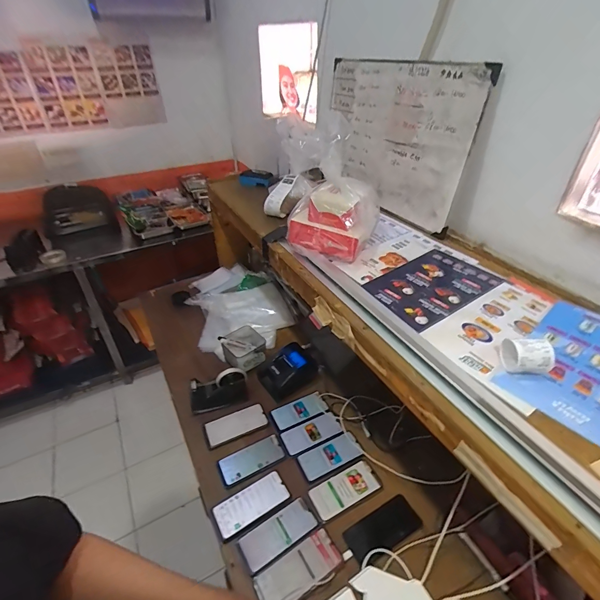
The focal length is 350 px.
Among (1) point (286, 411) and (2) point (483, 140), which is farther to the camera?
(1) point (286, 411)

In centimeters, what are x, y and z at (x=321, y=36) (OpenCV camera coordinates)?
(7.3, -89.8, 118.1)

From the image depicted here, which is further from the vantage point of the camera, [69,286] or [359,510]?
[69,286]

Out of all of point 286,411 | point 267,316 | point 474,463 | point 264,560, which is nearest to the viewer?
point 474,463

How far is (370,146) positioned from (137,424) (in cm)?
167.1

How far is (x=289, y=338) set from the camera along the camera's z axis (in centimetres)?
119.4

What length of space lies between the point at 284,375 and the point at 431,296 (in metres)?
0.475

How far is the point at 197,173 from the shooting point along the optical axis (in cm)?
210.4

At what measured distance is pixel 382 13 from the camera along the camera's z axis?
1.290 metres

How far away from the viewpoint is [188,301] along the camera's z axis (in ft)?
4.113

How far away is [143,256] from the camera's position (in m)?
1.652

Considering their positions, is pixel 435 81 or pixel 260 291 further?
pixel 260 291

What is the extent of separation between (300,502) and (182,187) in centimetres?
179.6

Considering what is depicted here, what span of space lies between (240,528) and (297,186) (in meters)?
0.869

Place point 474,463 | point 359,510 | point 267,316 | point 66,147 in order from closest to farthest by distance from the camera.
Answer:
point 474,463
point 359,510
point 267,316
point 66,147

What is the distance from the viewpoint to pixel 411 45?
1.467 m

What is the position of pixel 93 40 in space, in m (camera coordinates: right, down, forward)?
(-0.882, -1.105, 1.477)

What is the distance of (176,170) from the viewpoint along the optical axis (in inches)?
78.83

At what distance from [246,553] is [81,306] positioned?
1521 mm

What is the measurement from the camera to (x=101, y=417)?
1.759 metres

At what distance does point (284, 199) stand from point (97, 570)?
2.908ft

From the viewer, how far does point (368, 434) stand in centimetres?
89.4

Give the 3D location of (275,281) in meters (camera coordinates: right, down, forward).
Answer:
(-0.097, -0.075, 1.370)
